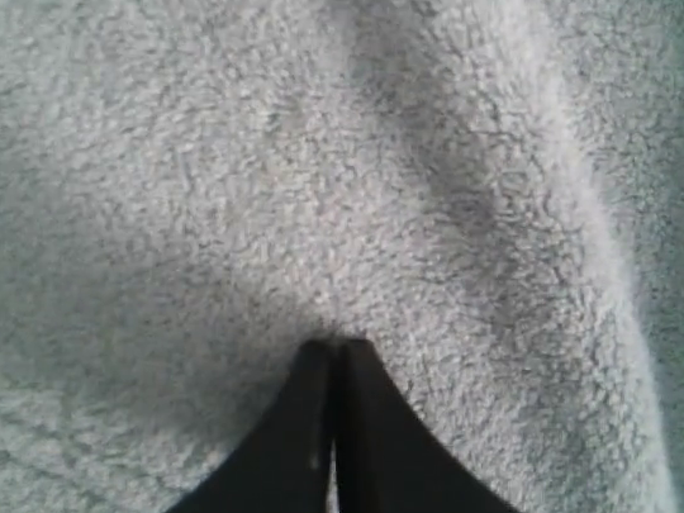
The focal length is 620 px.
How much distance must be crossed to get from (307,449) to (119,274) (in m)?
0.052

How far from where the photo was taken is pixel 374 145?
0.373ft

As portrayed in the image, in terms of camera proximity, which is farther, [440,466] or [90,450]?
[90,450]

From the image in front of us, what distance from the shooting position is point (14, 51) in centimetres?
10.4

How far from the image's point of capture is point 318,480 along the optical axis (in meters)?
0.075

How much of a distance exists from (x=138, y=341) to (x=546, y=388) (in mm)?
79

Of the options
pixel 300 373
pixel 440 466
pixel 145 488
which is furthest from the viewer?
pixel 145 488

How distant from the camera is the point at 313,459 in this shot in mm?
79

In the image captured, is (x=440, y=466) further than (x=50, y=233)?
No

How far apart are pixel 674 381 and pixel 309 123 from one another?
0.298 ft

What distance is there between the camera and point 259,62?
0.109m

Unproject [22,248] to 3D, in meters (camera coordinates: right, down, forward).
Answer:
(-0.056, -0.001, 0.111)

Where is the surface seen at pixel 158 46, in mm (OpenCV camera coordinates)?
(-31, -36, 106)

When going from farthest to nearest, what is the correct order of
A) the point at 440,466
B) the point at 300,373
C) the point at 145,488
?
1. the point at 145,488
2. the point at 300,373
3. the point at 440,466

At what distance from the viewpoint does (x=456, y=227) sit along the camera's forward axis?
4.64 inches

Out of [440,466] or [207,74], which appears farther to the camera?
[207,74]

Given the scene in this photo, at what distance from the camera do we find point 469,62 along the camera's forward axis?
0.106 m

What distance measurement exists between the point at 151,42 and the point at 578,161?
0.262 feet

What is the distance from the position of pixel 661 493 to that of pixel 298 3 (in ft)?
0.403

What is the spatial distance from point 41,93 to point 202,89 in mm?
27

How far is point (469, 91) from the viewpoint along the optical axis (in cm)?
10.7

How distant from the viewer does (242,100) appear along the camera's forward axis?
0.109m

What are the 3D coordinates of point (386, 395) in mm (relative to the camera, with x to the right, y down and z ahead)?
(7, 21, 96)
